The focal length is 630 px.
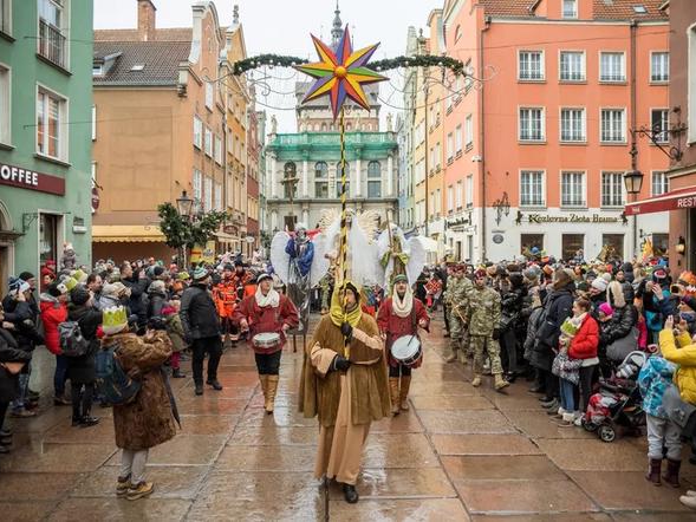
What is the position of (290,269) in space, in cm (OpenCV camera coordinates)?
(-115, 18, 1251)

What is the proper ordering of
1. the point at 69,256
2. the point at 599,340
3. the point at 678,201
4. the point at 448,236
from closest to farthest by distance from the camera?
the point at 599,340 < the point at 678,201 < the point at 69,256 < the point at 448,236

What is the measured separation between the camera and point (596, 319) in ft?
25.1

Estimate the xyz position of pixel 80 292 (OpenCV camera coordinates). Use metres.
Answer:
(-3.20, 0.38, 7.52)

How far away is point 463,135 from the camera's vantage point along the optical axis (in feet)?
100

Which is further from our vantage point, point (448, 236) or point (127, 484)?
point (448, 236)

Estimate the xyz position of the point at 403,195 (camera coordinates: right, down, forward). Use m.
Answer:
(5.13, -6.07, 58.74)

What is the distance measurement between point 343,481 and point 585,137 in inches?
1039

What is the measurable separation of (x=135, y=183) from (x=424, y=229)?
2199 centimetres

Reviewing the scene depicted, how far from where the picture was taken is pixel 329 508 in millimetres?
4975

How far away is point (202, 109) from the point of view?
29.5 metres

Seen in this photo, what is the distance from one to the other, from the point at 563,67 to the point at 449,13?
806 centimetres

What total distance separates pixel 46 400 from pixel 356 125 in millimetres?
69755

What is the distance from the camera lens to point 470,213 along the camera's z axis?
29148 mm

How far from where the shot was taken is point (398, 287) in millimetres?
8108

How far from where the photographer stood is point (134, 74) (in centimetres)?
2679

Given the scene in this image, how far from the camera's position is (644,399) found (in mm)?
5642

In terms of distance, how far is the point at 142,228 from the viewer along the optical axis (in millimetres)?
25218

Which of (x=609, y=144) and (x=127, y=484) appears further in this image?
(x=609, y=144)

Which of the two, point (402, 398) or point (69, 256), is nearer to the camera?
point (402, 398)

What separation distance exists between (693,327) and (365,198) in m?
64.6

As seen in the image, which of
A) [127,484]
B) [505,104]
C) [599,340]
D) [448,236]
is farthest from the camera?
[448,236]

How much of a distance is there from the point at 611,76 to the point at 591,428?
25.1 meters
